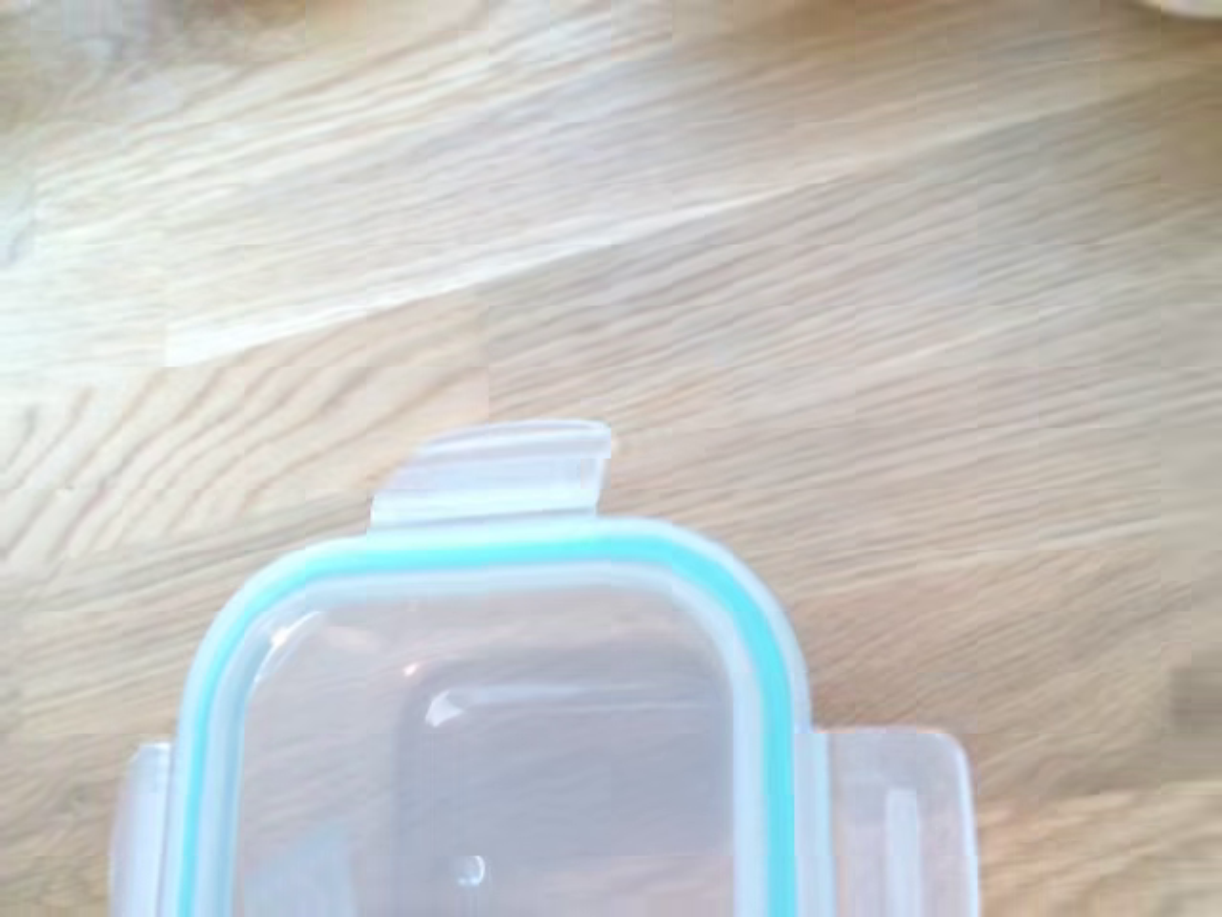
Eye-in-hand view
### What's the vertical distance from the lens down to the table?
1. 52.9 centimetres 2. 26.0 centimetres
2

